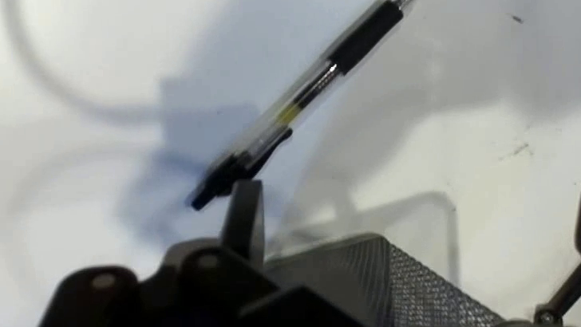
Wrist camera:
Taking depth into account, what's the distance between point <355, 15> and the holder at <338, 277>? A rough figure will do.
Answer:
12 cm.
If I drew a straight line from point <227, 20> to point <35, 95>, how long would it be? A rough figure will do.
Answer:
8 cm.
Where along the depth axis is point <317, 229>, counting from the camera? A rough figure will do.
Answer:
29 cm.
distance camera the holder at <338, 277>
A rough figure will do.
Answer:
28 cm.
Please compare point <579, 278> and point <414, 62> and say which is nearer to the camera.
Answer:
Point <414, 62>.
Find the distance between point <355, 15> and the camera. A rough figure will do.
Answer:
26 cm.
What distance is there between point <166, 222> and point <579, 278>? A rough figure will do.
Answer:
25 cm.
